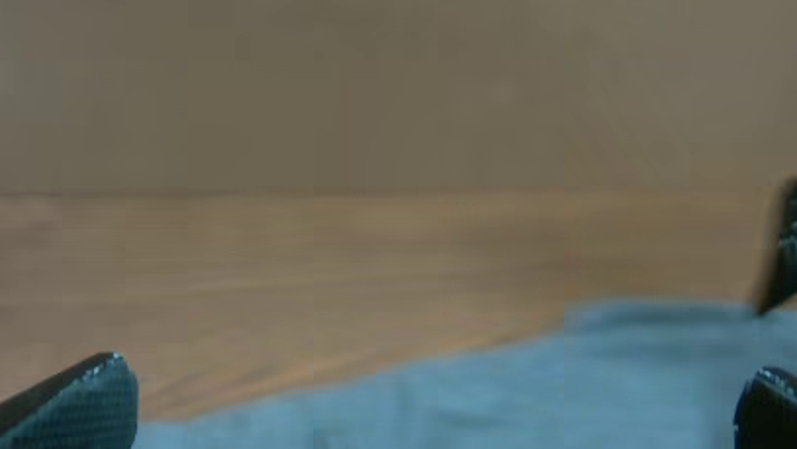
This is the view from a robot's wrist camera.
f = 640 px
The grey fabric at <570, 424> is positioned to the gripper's right.
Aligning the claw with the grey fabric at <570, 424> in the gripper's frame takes 8.5 centimetres right and 26.2 centimetres down.
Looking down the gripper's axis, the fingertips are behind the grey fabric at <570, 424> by 22.6 centimetres.
